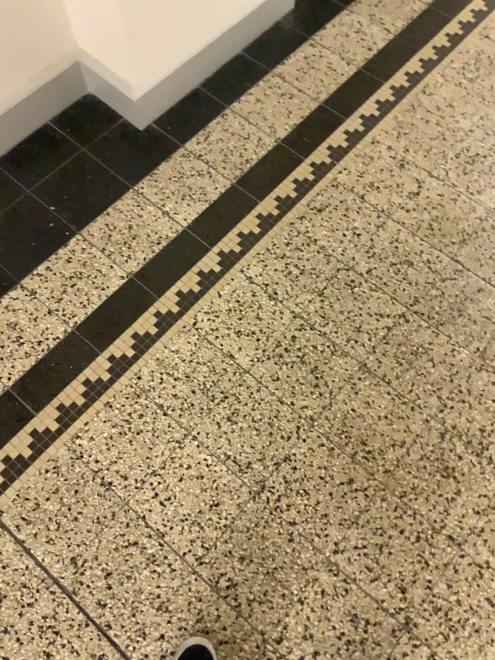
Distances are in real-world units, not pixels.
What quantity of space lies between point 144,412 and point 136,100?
35.3 inches

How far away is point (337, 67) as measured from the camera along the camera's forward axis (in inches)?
69.4

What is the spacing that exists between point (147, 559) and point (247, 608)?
23 cm

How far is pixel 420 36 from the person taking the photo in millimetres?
1835

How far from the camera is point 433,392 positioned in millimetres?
1313

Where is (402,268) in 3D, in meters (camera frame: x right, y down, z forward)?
(0.42, -0.15, 1.46)

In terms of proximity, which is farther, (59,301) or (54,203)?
(54,203)

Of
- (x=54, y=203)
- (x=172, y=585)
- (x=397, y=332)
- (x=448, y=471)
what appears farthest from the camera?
(x=54, y=203)

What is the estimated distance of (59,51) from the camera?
1530 millimetres

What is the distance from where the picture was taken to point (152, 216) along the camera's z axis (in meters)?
1.51

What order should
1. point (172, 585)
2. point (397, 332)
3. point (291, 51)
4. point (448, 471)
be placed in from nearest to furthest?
point (172, 585)
point (448, 471)
point (397, 332)
point (291, 51)

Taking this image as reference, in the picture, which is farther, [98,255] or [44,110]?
[44,110]

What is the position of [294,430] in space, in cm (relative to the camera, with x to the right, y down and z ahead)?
(11, 25, 127)

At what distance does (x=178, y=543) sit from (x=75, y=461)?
0.30m

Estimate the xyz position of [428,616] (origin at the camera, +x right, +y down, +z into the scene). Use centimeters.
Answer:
(37, 60, 111)

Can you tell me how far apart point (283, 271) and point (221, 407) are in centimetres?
40

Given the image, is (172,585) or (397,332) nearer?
(172,585)

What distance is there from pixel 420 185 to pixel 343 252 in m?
0.33

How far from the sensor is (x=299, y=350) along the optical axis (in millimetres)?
1353

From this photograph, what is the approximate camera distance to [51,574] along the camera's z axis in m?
1.14

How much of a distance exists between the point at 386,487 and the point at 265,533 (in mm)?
290

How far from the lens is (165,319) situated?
1.38 metres

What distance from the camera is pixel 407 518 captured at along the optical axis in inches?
47.0
